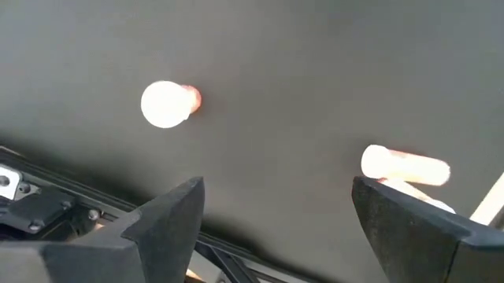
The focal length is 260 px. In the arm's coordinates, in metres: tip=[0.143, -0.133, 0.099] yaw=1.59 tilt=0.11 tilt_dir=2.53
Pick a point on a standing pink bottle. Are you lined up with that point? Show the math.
Standing pink bottle: pixel (168, 102)
Spot straight below the gripper: (257, 133)
Gap right in the picture ≈ -0.056 m
Gap up in the picture ≈ 0.033 m
Picture right, in the arm's axes = (cos(yaw), sin(yaw)) = (cos(1.59), sin(1.59)) = (-0.019, 1.000)
Picture up, in the arm's axes = (-sin(yaw), cos(yaw)) = (-1.000, -0.019)
Move = gap right × picture right + gap up × picture up = -0.056 × (-0.019, 1.000) + 0.033 × (-1.000, -0.019) = (-0.032, -0.057) m
New position = tip + move = (0.143, -0.133) + (-0.032, -0.057) = (0.111, -0.190) m
Length of the move = √((-0.032)² + (-0.057)²) = 0.065 m
Lined up (within 0.02 m)? 0.065 ≥ 0.02, so no
